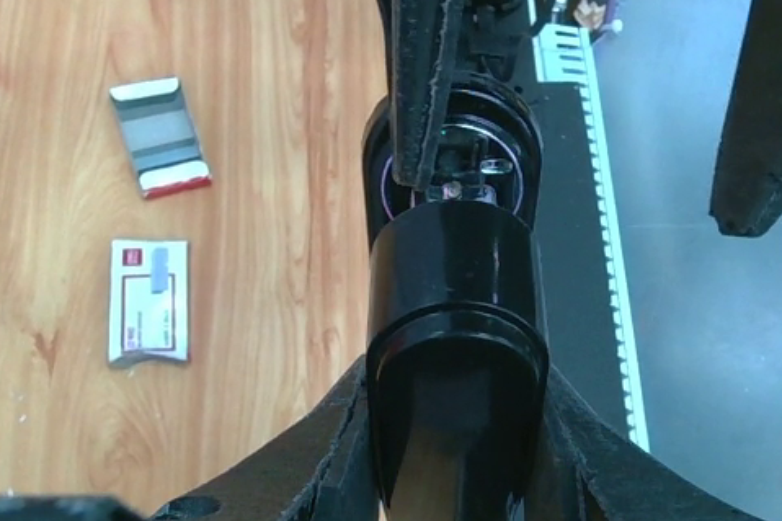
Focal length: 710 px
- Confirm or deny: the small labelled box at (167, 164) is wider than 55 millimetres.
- Nope
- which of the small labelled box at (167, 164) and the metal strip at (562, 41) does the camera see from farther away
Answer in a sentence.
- Of the pair the small labelled box at (167, 164) and the metal strip at (562, 41), the one farther out is the metal strip.
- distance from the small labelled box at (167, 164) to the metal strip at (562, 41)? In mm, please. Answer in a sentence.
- A string stretched from the small labelled box at (167, 164) to the metal strip at (562, 41) would measure 284 millimetres.
